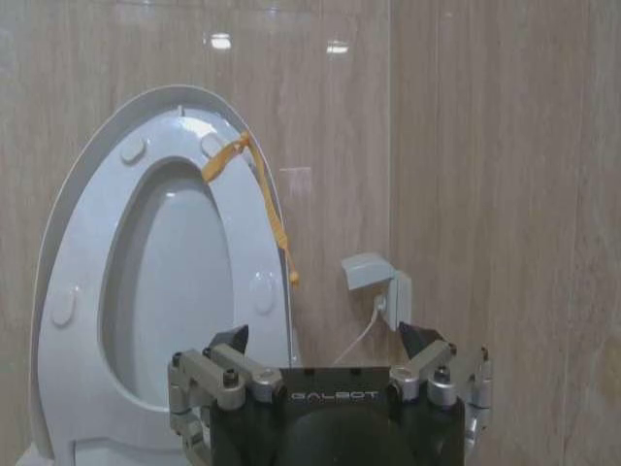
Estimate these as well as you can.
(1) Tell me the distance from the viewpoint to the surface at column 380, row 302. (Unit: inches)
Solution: Looking through the camera, the surface at column 380, row 302 is about 25.8 inches away.
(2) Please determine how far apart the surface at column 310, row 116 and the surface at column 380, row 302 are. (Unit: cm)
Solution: The actual distance between the surface at column 310, row 116 and the surface at column 380, row 302 is close to 35.4 centimeters.
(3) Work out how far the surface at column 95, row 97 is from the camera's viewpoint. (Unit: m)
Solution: The depth of the surface at column 95, row 97 is 0.666 meters.
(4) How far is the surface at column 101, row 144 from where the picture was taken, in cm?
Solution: In this image, the depth of the surface at column 101, row 144 is roughly 44.1 centimeters.
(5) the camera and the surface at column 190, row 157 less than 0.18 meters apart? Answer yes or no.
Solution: No
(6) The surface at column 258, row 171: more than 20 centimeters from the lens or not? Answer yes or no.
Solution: Yes
